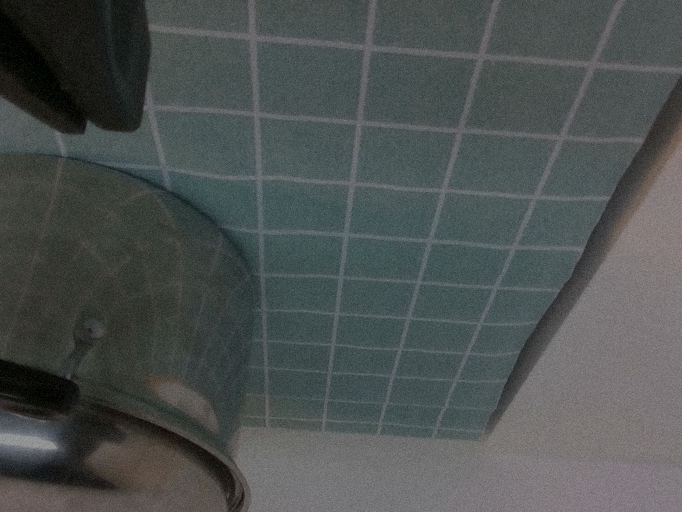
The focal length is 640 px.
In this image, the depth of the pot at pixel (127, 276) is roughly 0.232 metres.
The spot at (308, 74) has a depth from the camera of 0.227 metres.
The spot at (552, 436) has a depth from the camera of 0.440 metres.
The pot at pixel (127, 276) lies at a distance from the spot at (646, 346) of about 0.273 metres.
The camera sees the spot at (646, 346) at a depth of 0.352 metres.
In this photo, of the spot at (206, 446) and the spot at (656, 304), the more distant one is the spot at (656, 304).
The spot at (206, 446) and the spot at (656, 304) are 0.229 metres apart.
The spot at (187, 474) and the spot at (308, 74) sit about 0.147 metres from each other.
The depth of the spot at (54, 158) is 0.254 metres.
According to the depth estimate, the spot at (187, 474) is 0.227 metres from the camera.
